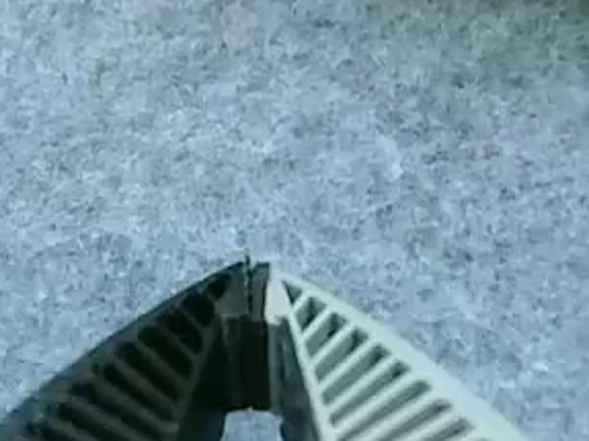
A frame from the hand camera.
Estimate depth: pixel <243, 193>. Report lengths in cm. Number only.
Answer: 14.3
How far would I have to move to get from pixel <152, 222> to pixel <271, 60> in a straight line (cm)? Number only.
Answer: 3.2
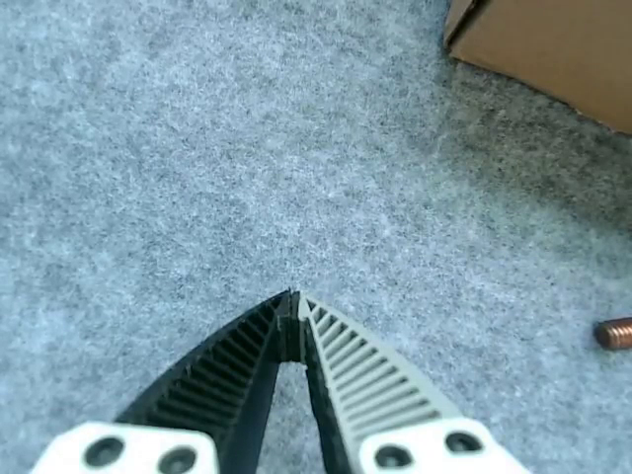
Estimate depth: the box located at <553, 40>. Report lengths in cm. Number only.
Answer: 12.4
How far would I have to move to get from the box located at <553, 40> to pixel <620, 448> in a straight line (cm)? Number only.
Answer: 12.8
